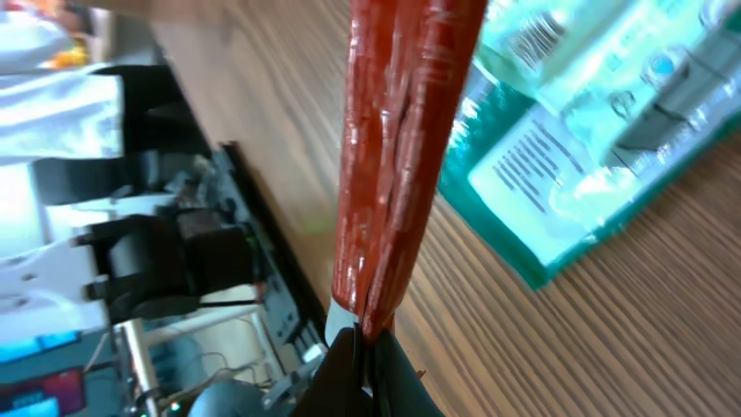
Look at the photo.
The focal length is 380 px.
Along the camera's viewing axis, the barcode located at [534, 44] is fourteen centimetres out.
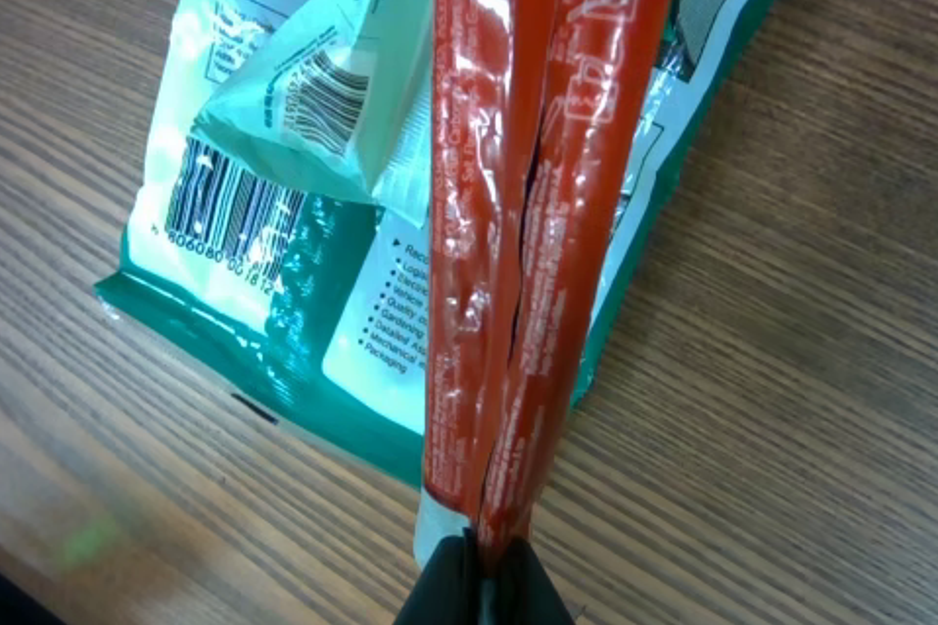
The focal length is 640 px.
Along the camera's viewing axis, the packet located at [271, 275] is seventeen centimetres out.
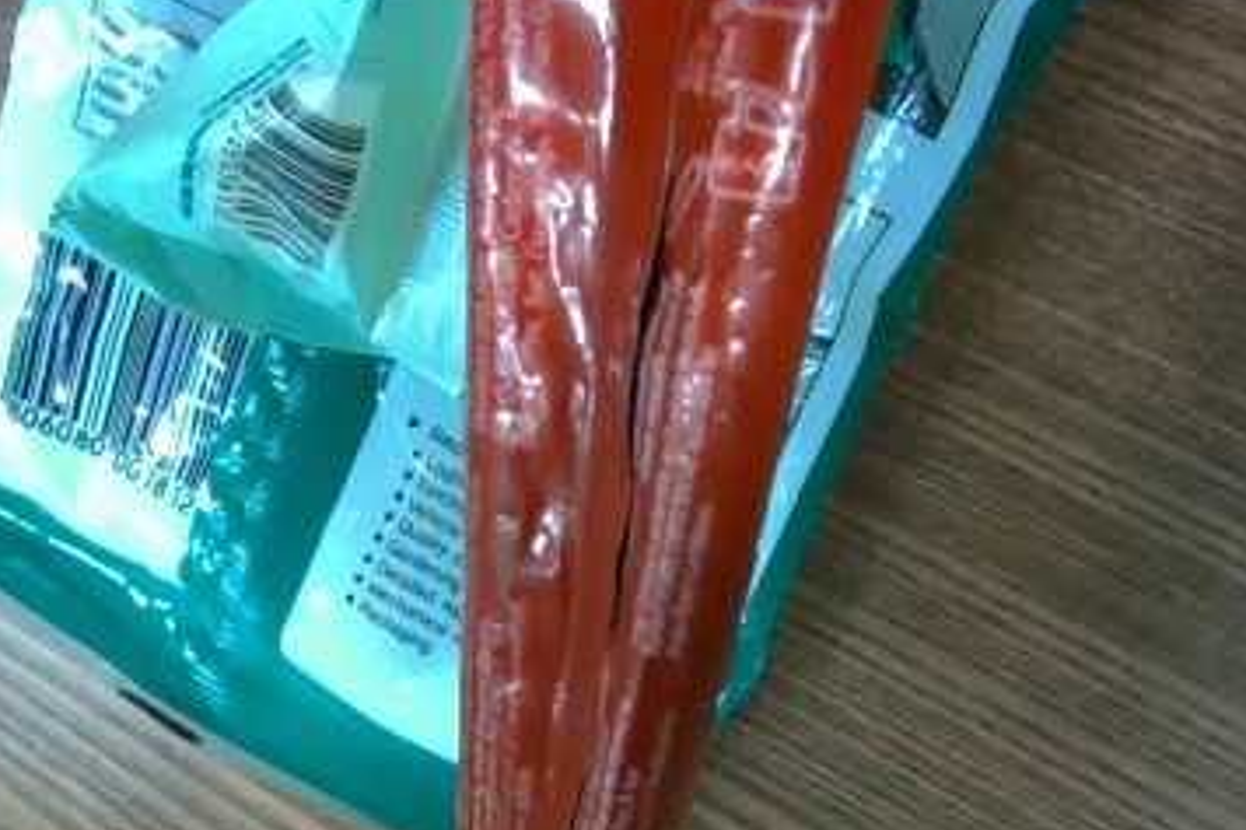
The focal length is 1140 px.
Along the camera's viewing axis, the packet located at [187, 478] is seventeen centimetres out.
